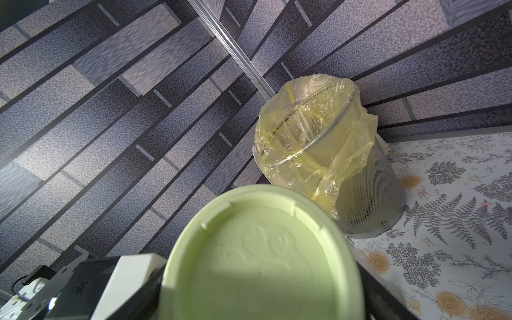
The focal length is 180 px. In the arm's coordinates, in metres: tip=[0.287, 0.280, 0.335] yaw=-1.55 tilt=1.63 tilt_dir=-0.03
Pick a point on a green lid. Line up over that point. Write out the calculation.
Green lid: at (296, 257)
Spot straight below the gripper: (259, 263)
Offset right in the image ≈ 0.023 m
Offset up in the image ≈ -0.009 m (measured in the arm's xy plane; from this camera angle, the point appears above the landing spot)
Image right, in the arm's axes = (cos(yaw), sin(yaw)) = (cos(-1.55), sin(-1.55)) = (0.021, -1.000)
Image up, in the arm's axes = (-sin(yaw), cos(yaw)) = (1.000, 0.021)
Move = offset right × image right + offset up × image up = 0.023 × (0.021, -1.000) + (-0.009) × (1.000, 0.021) = (-0.009, -0.023) m
Goal = tip + move = (0.287, 0.280) + (-0.009, -0.023) = (0.278, 0.257) m
Distance to move = √((-0.009)² + (-0.023)²) = 0.025 m
Lined up already (within 0.02 m)? 0.025 ≥ 0.02, so no
